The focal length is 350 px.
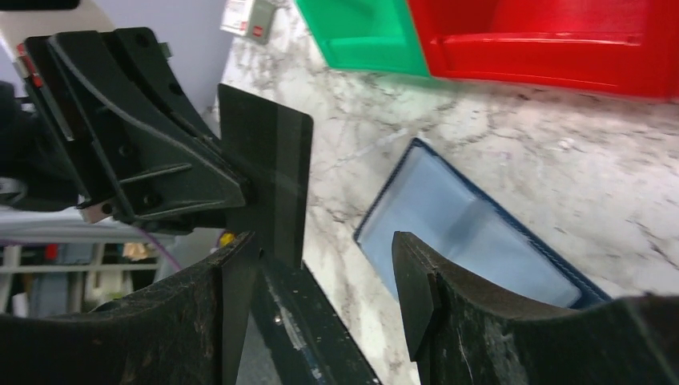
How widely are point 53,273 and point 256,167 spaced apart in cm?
268.1

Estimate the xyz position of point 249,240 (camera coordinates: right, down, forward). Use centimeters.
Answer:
(-3.5, 1.7, 13.2)

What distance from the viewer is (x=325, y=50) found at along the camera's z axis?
298mm

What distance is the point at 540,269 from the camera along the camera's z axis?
18.9cm

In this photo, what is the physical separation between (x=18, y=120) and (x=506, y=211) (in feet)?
1.010

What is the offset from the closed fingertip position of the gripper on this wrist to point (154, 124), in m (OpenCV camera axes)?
(-0.087, -0.054, 0.024)

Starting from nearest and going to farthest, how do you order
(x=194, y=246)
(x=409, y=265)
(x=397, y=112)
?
(x=409, y=265), (x=397, y=112), (x=194, y=246)

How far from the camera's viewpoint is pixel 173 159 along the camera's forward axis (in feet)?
0.597

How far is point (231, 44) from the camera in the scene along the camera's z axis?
2.107 ft

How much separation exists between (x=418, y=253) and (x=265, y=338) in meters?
0.355

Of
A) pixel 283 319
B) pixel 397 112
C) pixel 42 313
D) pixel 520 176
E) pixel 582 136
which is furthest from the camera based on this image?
pixel 42 313

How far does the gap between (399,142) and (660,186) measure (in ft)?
0.534

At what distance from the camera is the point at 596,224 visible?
0.171 metres

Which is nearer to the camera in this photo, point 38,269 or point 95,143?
point 95,143

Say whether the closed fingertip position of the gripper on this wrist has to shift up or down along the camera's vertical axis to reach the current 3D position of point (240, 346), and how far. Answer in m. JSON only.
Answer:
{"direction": "down", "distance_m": 0.035}

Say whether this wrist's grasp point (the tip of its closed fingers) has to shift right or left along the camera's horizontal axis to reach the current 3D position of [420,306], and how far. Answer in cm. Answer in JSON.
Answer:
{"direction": "right", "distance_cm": 3.0}

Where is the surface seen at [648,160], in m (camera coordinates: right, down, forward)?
(0.141, -0.016, 0.158)

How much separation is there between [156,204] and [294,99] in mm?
253

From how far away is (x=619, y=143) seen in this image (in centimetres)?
16.7

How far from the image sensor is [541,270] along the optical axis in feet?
0.619

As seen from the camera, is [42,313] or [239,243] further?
[42,313]

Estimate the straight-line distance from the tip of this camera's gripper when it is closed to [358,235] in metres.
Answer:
0.150

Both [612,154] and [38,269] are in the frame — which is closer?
[612,154]

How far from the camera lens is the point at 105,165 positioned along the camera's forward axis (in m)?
0.189

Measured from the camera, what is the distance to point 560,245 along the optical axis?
0.600 ft

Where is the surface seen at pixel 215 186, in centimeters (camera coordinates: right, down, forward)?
(-6.4, -0.4, 17.5)

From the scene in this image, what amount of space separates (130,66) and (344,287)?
0.760 feet
